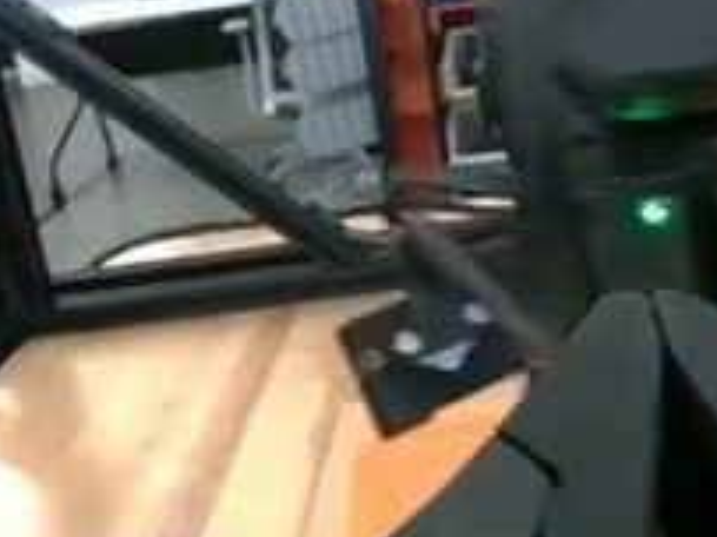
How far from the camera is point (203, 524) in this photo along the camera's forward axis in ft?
1.722

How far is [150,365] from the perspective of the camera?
709 mm

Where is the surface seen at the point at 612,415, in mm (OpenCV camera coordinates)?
(17, 10, 77)

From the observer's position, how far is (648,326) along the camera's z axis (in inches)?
3.73

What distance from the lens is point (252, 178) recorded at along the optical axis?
75.8 cm

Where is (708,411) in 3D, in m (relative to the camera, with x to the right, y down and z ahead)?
(0.025, 0.010, 0.079)

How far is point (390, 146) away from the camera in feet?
8.856

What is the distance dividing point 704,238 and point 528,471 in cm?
23.2

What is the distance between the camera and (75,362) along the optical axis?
0.738 meters

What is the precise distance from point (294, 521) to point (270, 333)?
220mm

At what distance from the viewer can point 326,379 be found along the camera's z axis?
2.097ft

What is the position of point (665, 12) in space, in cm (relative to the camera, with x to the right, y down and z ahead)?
(6.6, -5.5, 23.4)

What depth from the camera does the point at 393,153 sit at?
106.76 inches

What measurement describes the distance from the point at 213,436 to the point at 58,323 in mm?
231

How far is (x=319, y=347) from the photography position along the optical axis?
68.2cm
